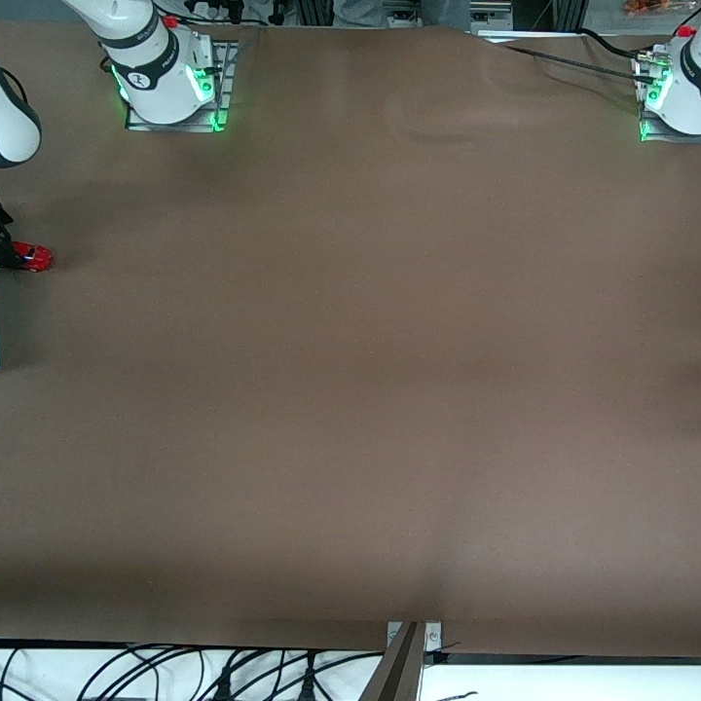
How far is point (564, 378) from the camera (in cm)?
109.0
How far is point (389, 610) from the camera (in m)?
0.969
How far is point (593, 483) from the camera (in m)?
1.031
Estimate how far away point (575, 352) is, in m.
1.103
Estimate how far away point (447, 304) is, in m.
1.136
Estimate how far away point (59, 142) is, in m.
1.243
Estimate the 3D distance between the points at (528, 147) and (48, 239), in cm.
92.1
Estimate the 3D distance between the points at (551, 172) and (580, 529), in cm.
66.1
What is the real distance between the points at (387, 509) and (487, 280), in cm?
43.8
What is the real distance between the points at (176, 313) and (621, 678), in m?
0.939
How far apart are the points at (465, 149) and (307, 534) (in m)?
0.759
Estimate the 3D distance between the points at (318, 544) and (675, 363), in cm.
67.1
